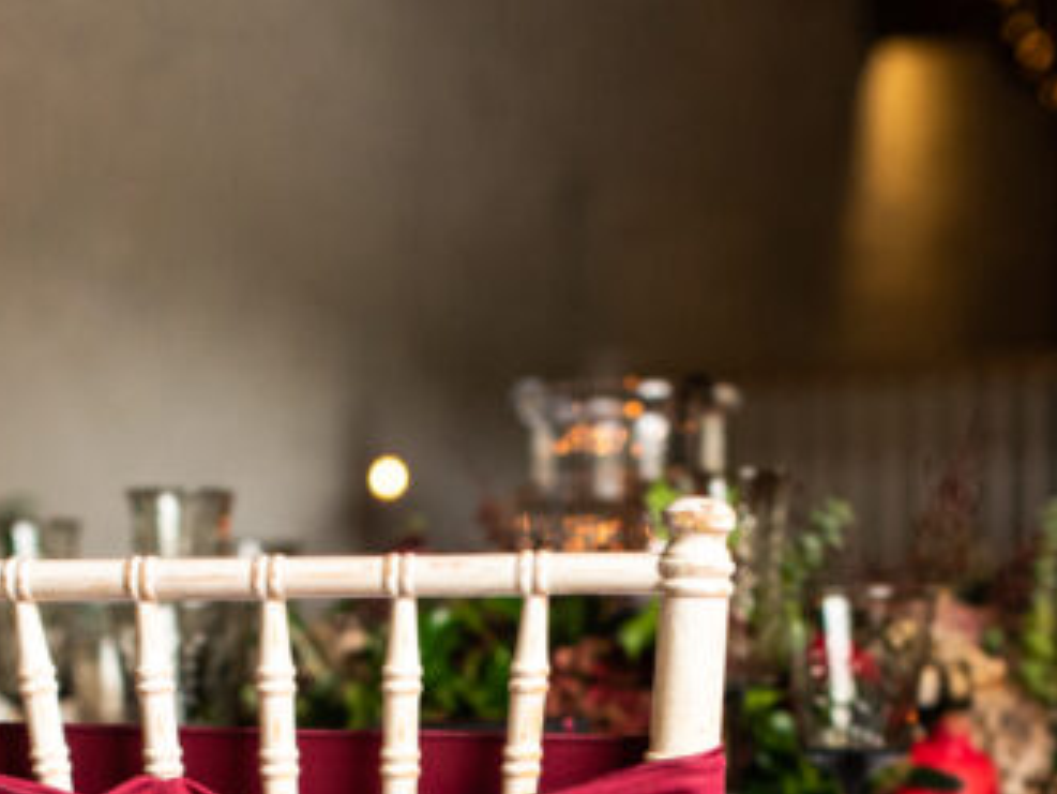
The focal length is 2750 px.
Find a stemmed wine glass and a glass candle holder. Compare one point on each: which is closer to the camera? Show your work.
Stemmed wine glass: at (859, 699), depth ~ 164.4 cm
Glass candle holder: at (592, 458), depth ~ 202.4 cm
Compare the depths: 164.4 < 202.4
Closer: stemmed wine glass
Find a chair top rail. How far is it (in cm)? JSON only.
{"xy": [293, 580], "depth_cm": 131.2}
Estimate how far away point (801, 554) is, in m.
1.809
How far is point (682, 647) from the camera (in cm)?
129.4
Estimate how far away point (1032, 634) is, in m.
1.933
